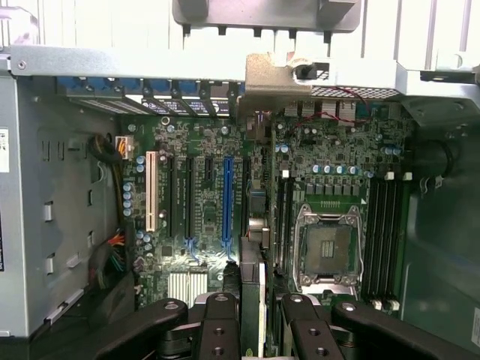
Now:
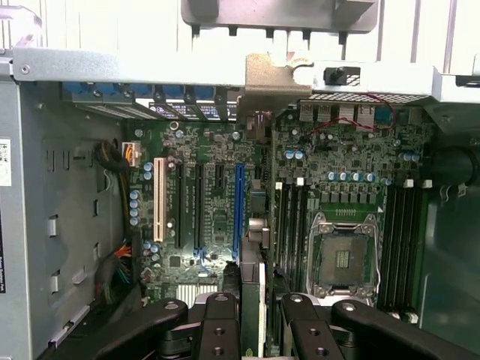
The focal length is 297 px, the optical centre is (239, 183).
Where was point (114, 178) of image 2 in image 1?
[108, 170]
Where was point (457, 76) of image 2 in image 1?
[421, 72]
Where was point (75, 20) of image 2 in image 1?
[71, 20]
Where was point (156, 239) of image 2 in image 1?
[148, 229]
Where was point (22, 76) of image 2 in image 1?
[19, 71]
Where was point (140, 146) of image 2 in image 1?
[133, 140]
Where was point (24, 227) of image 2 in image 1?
[21, 210]
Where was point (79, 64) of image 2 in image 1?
[71, 60]
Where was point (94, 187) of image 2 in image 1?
[88, 178]
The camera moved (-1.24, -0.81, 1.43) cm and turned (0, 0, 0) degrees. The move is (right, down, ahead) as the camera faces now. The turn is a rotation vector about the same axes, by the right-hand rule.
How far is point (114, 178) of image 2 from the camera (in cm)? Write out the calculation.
Match in image 1: (108, 170)
Lens distortion: small
With the camera's turn undone = (108, 170) rotated by (0, 0, 0) degrees = (108, 170)
Shift in y = 170 − 178 = -8 px, too small to triangulate
Depth by eye ≈ 28.6 cm
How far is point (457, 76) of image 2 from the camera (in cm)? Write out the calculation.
Match in image 1: (421, 72)
Lens distortion: small
With the camera's turn undone = (421, 72) rotated by (0, 0, 0) degrees = (421, 72)
Shift in x = 421 − 457 = -36 px
Pixels from centre = 421 − 239 = 182 px
Depth = (focal length × move right − pixels from centre × move ahead) / shift = (297 × (-1.24) − 182 × 1.43) / (-36) = (-368.28 − 260.26) / (-36) = -628.54 / (-36) = 17.5 cm
